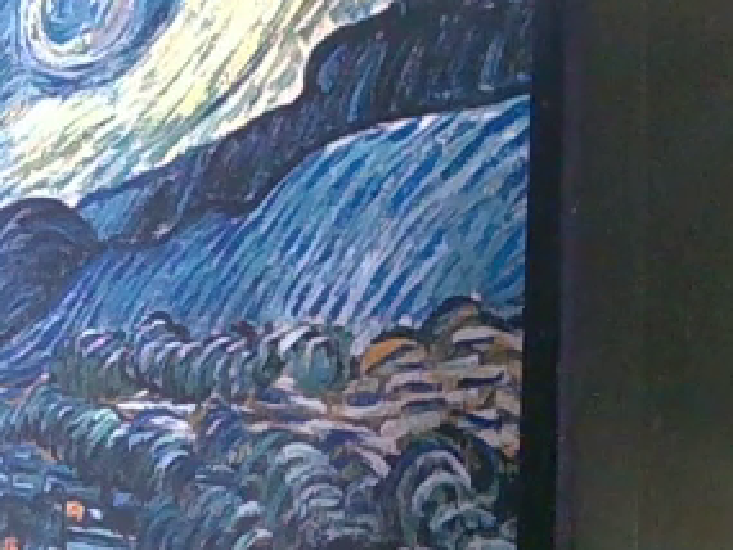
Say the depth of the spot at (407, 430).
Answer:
9.2 cm.
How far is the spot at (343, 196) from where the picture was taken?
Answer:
10.1 cm.
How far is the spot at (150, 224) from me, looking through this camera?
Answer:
12.0 cm.
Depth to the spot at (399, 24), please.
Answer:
9.9 cm.
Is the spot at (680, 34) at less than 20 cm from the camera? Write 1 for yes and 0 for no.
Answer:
1
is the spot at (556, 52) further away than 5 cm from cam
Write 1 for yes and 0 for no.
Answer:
1
